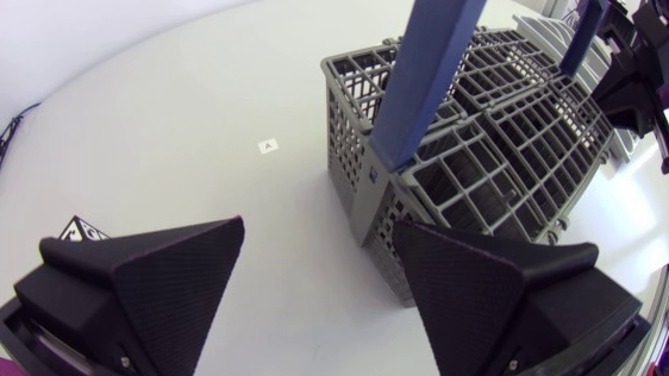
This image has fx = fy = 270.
How far off is the point at 112,113 from whoever took this picture (centimetres)? About 28.2 cm.
Which is nearer in depth, the point at 127,8 or the point at 383,237? The point at 383,237.
what is distance of the point at 133,224 to the camera
Measure in centimetres. About 21.2 cm.
Find the distance between the point at 294,94 and the camera. Measure in centimetres. About 29.8 cm.
Work out how far the point at 169,99 is from the camera's viewpoint. Measure in centimetres. About 29.3 cm.
Can you tell how far the point at 426,86 is from the camera (centimetres)? About 7.4 cm.
